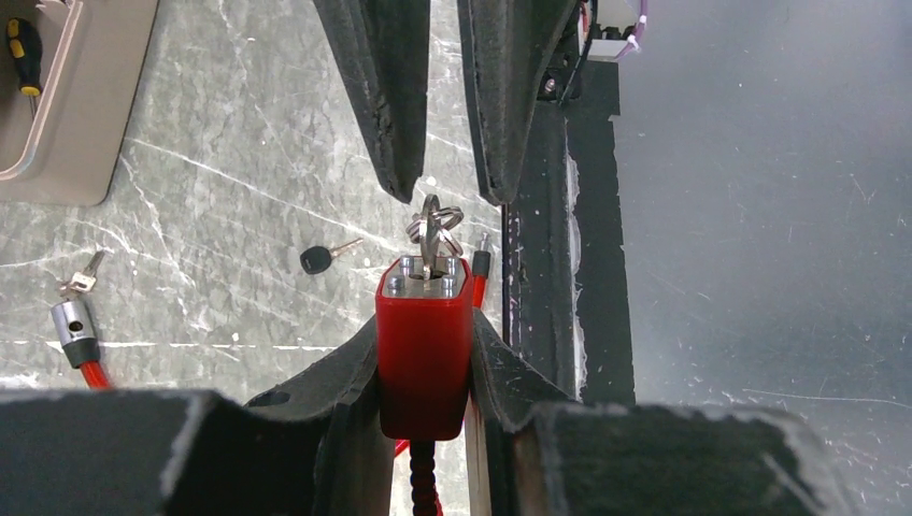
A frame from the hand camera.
1. Determine the physical width of the red lock. Tell me briefly.
1.8 centimetres, roughly.
2. Please tell me whether the key seen at [317, 257] or the red lock is farther from the camera. Tell me briefly.
The key, by depth.
3. How long is the red lock in actual size? Tell me briefly.
It's 3.2 centimetres long.
